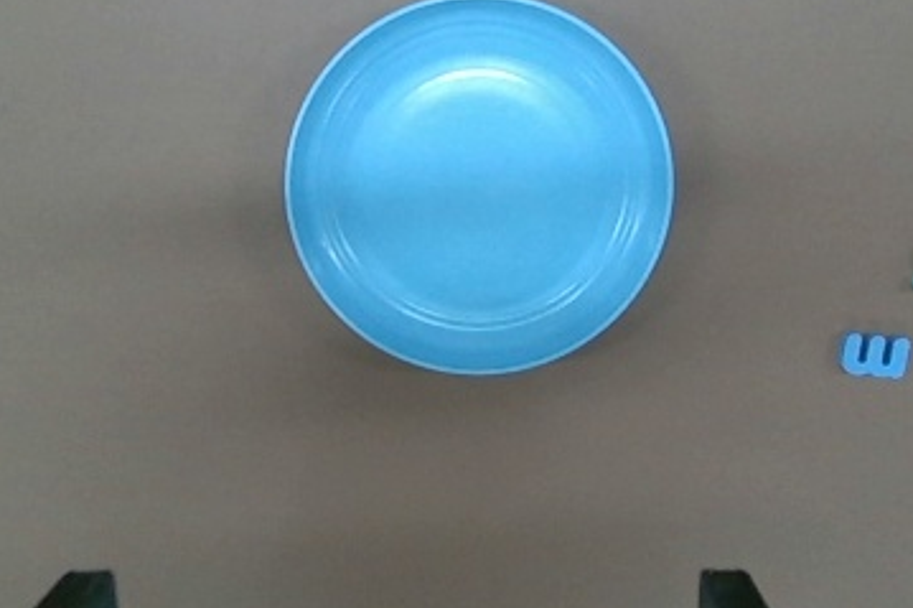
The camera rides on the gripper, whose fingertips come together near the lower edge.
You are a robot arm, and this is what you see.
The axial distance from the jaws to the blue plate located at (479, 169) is 14 in.
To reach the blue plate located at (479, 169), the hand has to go right.
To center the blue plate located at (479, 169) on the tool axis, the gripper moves 1 in to the right and 2 in up.
